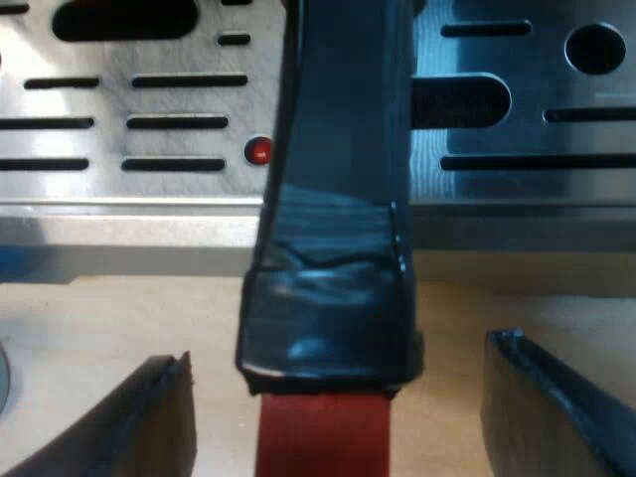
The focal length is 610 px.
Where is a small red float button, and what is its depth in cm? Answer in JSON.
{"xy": [259, 146], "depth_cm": 20.9}
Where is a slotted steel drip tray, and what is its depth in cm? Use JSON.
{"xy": [126, 129], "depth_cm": 21.6}
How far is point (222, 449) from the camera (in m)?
0.245
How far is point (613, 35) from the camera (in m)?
0.200
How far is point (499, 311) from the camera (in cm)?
24.2
